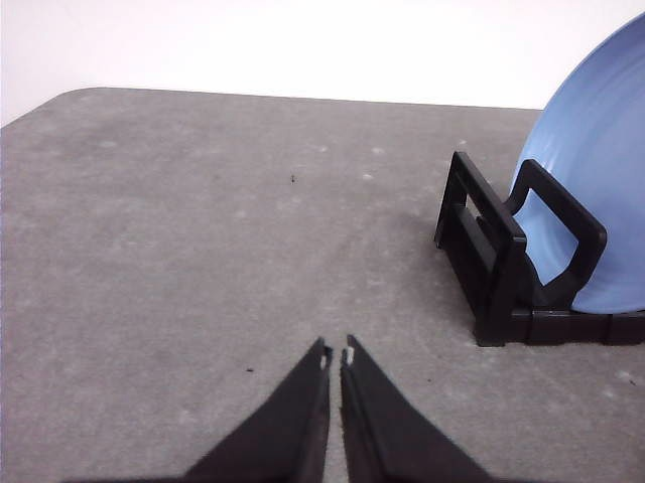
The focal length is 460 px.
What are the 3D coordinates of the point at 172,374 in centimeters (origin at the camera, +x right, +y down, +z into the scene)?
(-8.9, 7.4, 25.3)

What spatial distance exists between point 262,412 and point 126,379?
0.643ft

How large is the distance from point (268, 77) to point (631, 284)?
0.563 m

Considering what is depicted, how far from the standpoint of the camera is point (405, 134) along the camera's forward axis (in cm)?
58.6

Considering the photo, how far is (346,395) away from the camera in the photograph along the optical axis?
0.318 feet

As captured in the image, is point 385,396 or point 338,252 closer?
point 385,396

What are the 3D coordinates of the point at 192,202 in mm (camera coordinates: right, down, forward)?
(-128, -34, 413)

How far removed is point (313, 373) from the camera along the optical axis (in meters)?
0.101

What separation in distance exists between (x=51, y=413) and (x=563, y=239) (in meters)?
0.318

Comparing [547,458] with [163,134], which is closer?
[547,458]

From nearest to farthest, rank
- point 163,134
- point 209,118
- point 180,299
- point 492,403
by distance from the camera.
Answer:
point 492,403, point 180,299, point 163,134, point 209,118

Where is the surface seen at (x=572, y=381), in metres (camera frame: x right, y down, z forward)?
(0.135, 0.081, 0.262)

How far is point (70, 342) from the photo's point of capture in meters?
0.269

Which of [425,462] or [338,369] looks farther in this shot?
[338,369]

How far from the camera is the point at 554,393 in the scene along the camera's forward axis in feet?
0.834

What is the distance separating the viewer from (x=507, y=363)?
0.889 feet

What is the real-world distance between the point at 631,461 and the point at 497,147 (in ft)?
1.336

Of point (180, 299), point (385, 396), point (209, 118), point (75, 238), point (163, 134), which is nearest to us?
point (385, 396)

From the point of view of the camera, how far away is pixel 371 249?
0.365 metres

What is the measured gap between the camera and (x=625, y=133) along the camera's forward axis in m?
0.318

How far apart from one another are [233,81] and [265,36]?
0.265 feet

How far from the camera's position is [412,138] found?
573mm
